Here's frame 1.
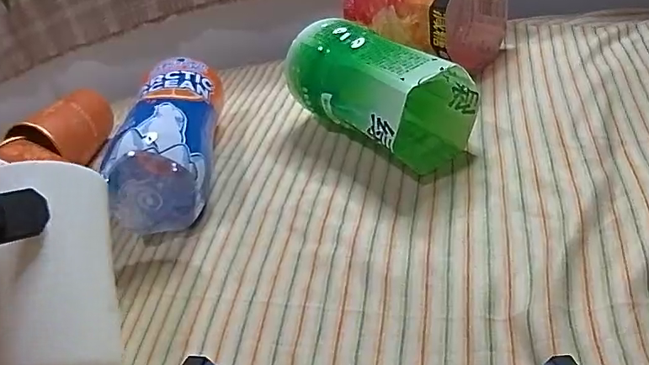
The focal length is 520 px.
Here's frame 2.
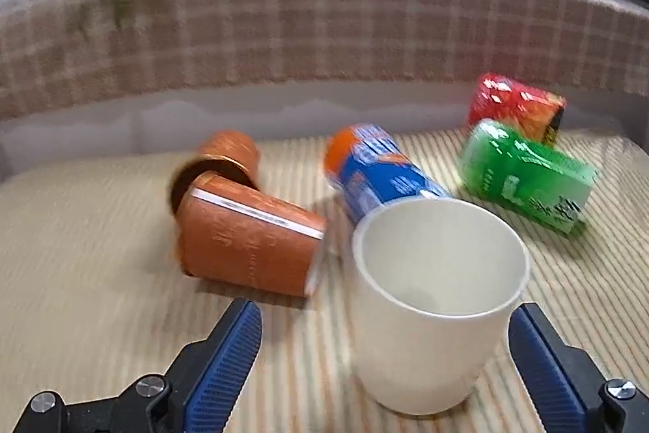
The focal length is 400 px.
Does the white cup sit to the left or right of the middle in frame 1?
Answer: left
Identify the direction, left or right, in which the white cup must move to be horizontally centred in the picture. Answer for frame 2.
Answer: left
